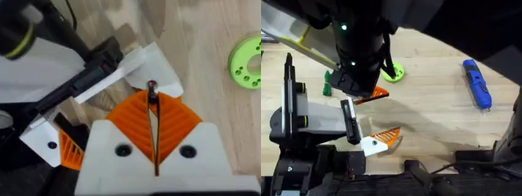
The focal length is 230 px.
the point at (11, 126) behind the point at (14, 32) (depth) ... 1.405 meters.
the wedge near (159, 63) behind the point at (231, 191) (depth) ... 0.115 meters.
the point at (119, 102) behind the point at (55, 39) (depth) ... 0.230 meters.
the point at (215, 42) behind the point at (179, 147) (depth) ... 0.248 meters.
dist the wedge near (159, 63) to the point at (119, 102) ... 0.231 meters.
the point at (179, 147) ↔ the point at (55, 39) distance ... 0.145 meters.
